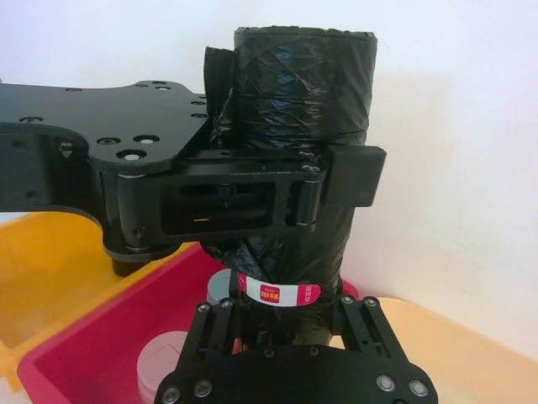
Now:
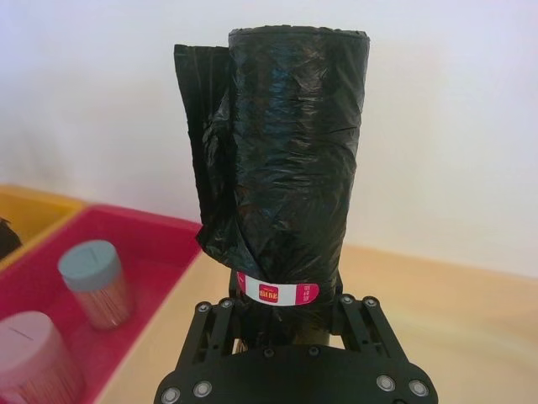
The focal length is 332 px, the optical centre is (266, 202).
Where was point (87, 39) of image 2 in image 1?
hidden
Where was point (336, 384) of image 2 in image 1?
on the gripper
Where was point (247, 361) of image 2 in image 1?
on the gripper
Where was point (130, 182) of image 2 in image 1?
hidden
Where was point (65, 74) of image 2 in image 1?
hidden
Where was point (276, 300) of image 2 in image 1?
moved
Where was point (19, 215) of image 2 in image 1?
hidden
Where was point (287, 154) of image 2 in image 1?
moved
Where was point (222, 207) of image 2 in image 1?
moved
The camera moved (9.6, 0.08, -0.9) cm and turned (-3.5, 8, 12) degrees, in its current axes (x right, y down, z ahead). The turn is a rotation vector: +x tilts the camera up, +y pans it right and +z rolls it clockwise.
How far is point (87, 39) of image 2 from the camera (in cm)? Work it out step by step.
Match in image 1: hidden, so can't triangulate
Depth by eye ~ 29.0 cm
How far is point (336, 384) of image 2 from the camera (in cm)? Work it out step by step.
Match in image 1: it moves with the camera, so can't triangulate
Depth by eye ~ 9.9 cm
